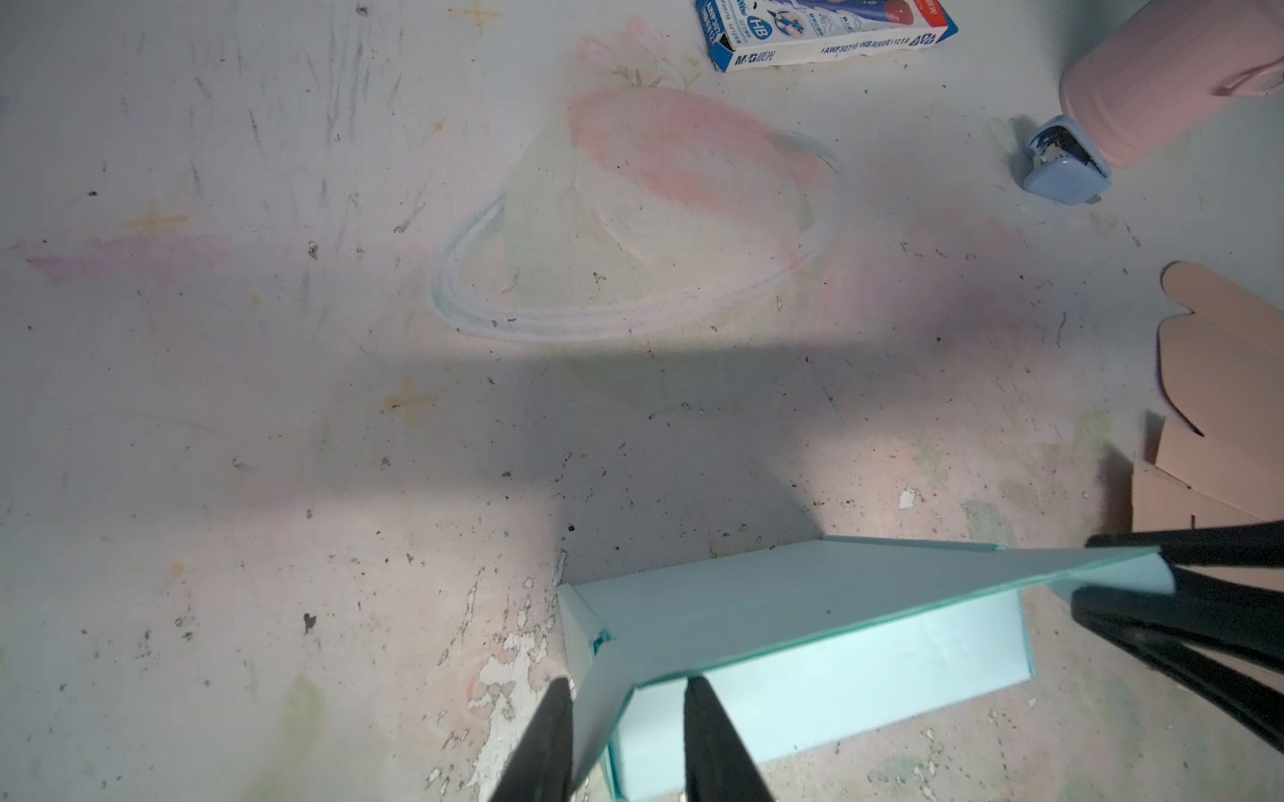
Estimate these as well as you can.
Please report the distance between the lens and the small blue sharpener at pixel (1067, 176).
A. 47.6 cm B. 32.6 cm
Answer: B.
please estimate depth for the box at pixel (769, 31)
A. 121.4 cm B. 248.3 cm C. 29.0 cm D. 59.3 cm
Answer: C.
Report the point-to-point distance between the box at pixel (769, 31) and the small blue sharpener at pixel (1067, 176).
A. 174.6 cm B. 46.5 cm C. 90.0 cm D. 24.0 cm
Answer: D.
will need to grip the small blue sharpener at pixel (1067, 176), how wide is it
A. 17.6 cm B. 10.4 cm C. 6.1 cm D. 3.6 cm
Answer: C.
